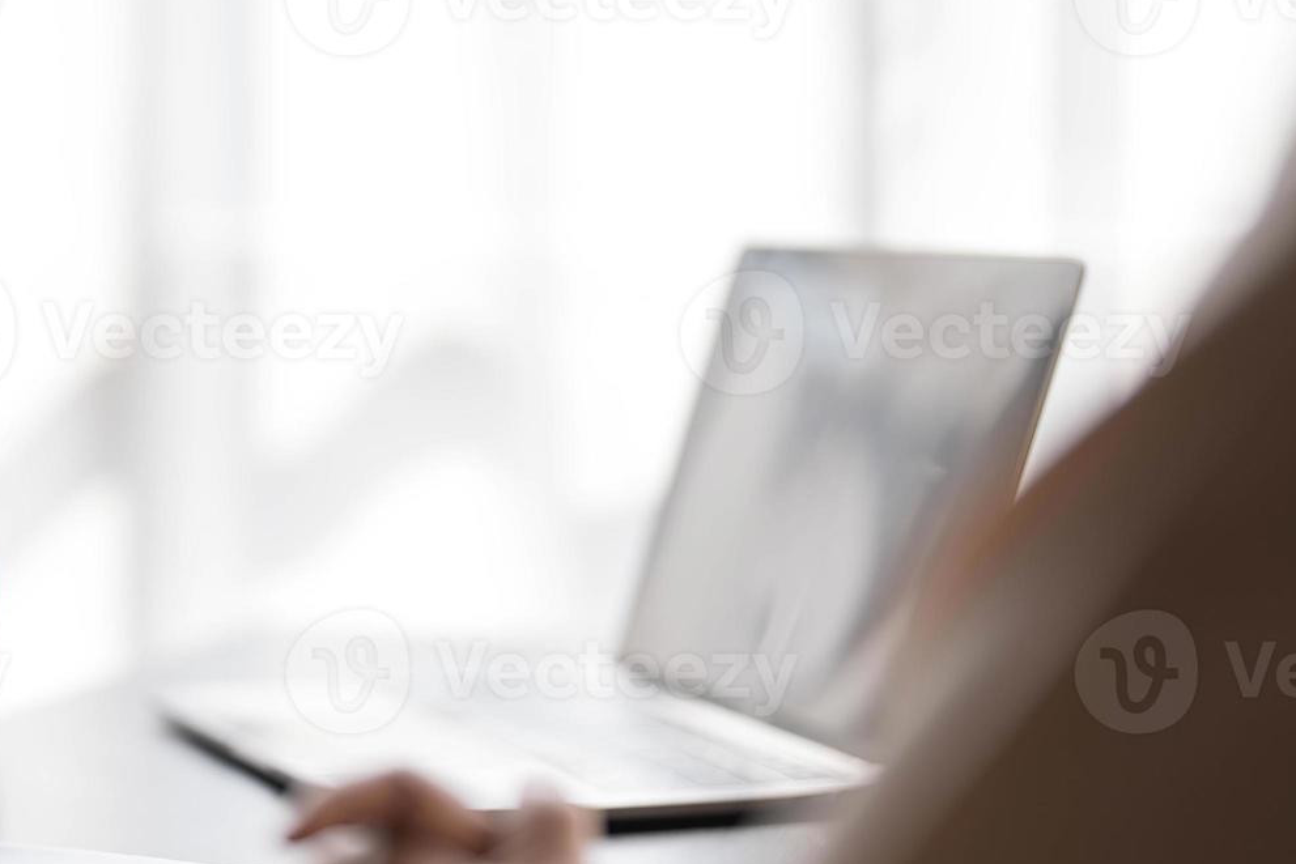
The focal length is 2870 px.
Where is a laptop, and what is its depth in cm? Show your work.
Location: (722, 571)
Opposite edges: (276, 779), (1076, 288)
Span in the image = √((1076 − 276)² + (779 − 288)²) = 939 px
Physical span ≈ 39.6 cm
Distance = focal length × physical span / span in the image = 2870 × 39.6 / 939 = 121.0 cm
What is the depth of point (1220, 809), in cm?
55.1
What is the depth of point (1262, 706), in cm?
55.0
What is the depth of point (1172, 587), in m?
0.546
